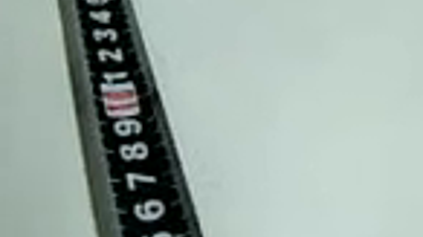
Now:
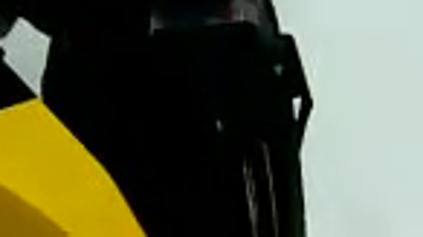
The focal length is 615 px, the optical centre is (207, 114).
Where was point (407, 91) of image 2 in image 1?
out of view
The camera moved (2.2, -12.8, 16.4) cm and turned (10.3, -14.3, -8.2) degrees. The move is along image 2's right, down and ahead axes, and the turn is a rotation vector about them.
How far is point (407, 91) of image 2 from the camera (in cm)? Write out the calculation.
Same point in image 1: out of view, so can't triangulate
Estimated depth ~ 21.9 cm
